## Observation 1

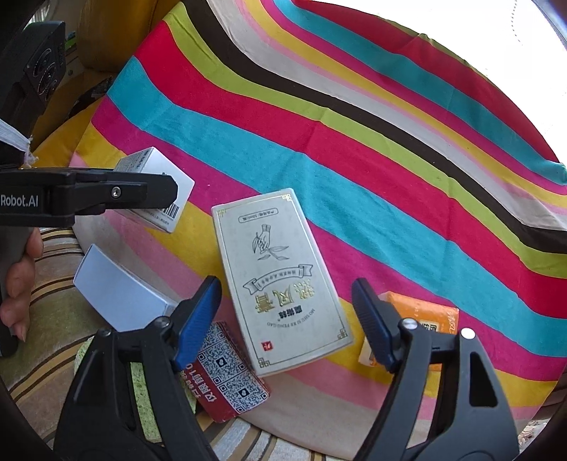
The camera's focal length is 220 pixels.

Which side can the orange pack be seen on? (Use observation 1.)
right
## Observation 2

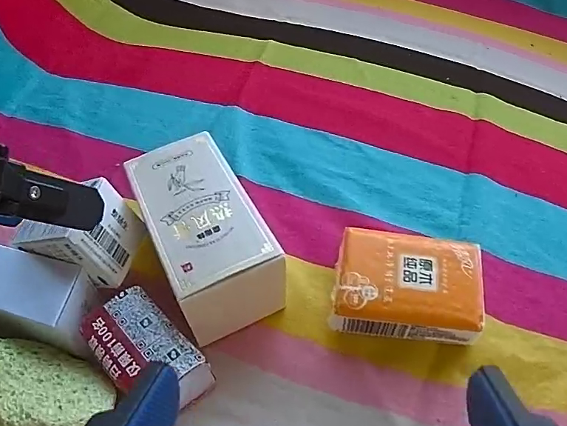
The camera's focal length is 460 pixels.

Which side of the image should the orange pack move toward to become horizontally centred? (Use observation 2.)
left
